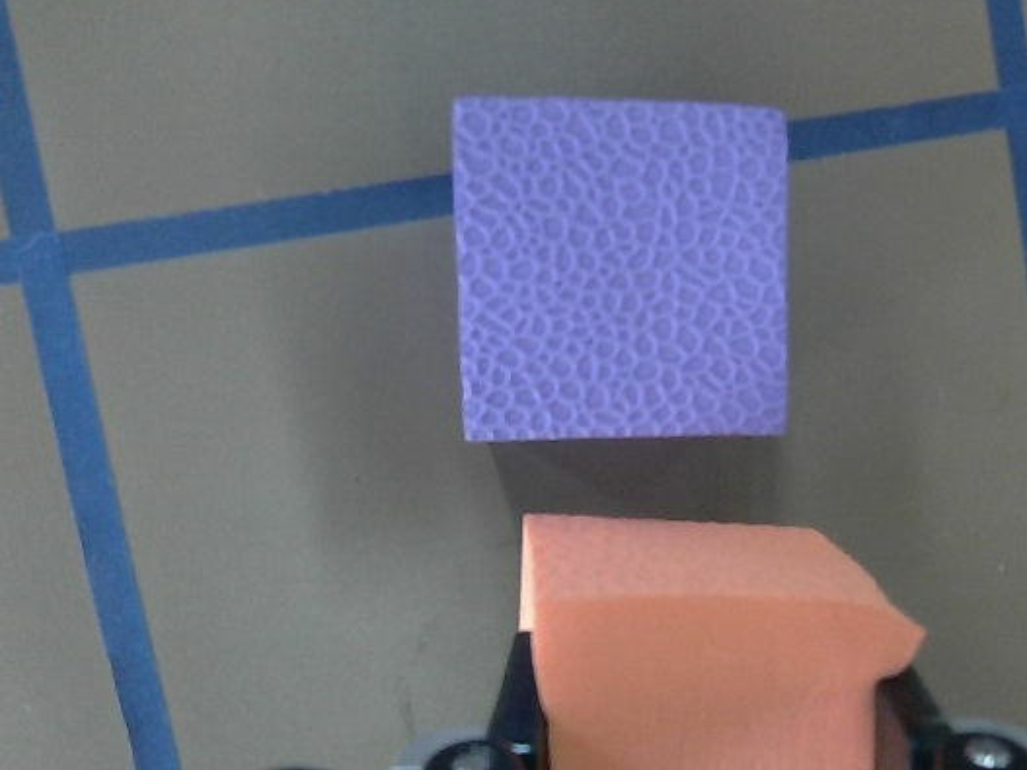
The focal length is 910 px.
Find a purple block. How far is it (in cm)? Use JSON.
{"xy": [618, 268], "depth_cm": 16.2}
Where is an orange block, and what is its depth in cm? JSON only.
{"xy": [712, 712], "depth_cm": 12.6}
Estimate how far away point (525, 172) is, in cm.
15.8
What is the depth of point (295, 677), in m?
0.219
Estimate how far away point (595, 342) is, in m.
0.162
